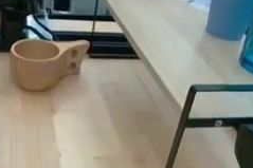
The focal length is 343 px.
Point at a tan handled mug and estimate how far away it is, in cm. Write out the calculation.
Position in the image: (46, 60)
Endpoints: (49, 40), (49, 89)
Size in pixels = 89 - 40 = 49 px
Actual size ~ 8.8 cm
Depth = focal length * actual size / size in pixels = 343 * 8.8 / 49 = 61.6 cm
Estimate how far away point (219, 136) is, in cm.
54.4
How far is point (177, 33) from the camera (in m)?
0.51
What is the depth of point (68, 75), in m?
0.66
